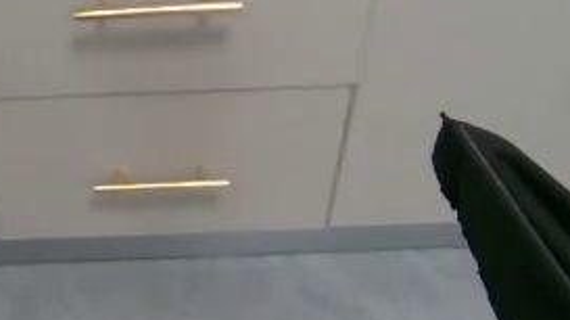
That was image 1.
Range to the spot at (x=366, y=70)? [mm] 725
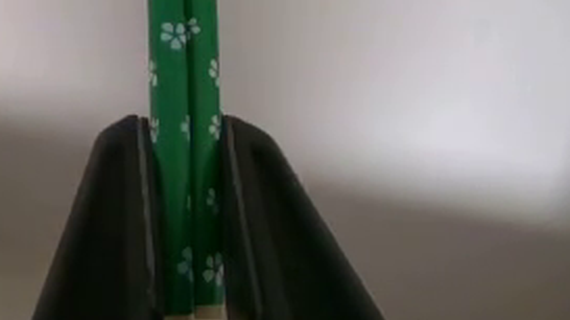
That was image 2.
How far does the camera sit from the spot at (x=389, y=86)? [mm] 320
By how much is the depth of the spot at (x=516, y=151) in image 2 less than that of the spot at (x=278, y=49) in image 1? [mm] 348
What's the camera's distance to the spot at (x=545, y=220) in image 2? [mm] 350
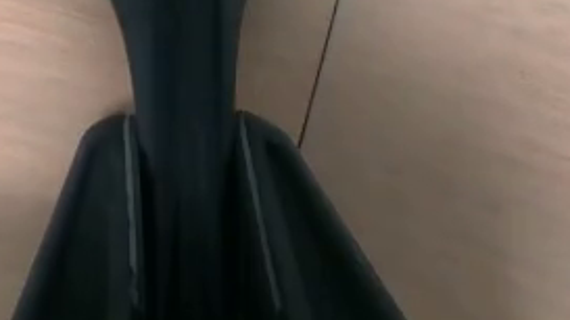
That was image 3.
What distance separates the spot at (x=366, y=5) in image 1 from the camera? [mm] 668
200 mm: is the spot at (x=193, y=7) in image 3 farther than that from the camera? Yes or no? no
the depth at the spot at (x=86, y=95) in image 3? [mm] 128
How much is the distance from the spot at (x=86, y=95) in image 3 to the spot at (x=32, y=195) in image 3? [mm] 22
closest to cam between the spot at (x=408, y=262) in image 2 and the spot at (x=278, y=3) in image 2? spot at (x=278, y=3) in image 2
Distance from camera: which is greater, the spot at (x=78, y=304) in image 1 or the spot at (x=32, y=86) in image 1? spot at (x=78, y=304) in image 1
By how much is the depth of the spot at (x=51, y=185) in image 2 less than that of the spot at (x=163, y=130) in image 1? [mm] 405
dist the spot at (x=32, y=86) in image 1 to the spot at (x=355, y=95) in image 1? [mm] 337
